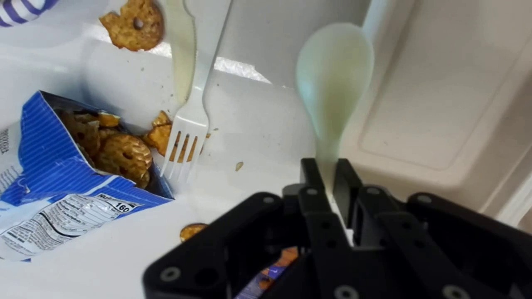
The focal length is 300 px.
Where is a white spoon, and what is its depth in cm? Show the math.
Position in the image: (334, 70)
Edge pixels: (296, 85), (355, 110)
Span in pixels = sqrt((355 - 296)^2 + (110 - 85)^2) = 64 px
Real span ≈ 3.4 cm
Depth = focal length * real span / span in pixels = 300 * 3.4 / 64 = 15.9 cm
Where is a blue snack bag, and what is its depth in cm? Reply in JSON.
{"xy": [62, 166], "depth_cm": 20.0}
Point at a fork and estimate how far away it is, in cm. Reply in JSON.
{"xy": [193, 112], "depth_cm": 23.2}
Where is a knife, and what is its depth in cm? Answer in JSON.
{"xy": [181, 54], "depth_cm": 21.4}
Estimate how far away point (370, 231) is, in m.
0.112
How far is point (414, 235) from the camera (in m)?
0.092
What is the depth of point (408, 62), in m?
0.206
